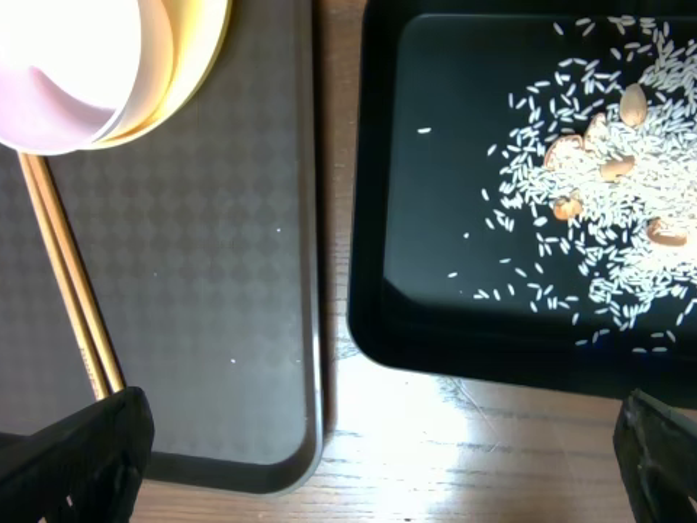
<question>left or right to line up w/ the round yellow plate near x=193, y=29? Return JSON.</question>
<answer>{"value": "left"}</answer>
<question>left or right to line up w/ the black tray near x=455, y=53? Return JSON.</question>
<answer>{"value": "right"}</answer>
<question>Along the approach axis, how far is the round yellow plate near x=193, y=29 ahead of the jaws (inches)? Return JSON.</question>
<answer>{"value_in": 7.7}</answer>
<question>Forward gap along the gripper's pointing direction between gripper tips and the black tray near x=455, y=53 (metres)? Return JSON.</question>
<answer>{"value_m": 0.188}</answer>
